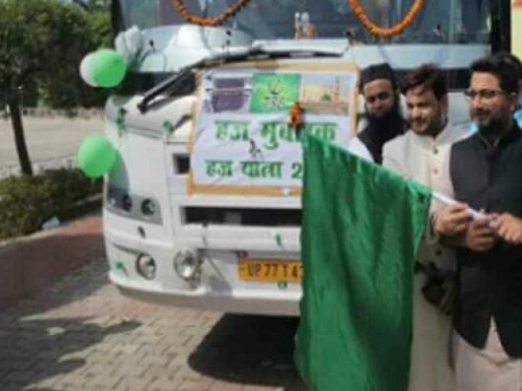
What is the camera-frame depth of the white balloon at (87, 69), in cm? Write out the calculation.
Opposite edges: (90, 52), (92, 87)
Real size across the view ≈ 20.3 cm
Size in pixels = sqrt((92 - 90)^2 + (87 - 52)^2) = 35 px
Focal length ≈ 730 px
Distance from the camera = focal length * real size / size in pixels = 730 * 20.3 / 35 = 423.4 cm
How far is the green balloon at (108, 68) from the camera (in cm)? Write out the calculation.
Opposite edges: (108, 48), (108, 88)
Real size across the view ≈ 23.7 cm
Size in pixels = 88 - 48 = 40 px
Distance from the camera = focal length * real size / size in pixels = 730 * 23.7 / 40 = 432.5 cm
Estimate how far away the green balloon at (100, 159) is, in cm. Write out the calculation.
Opposite edges: (97, 134), (97, 178)
Real size across the view ≈ 25.4 cm
Size in pixels = 178 - 134 = 44 px
Distance from the camera = focal length * real size / size in pixels = 730 * 25.4 / 44 = 421.4 cm
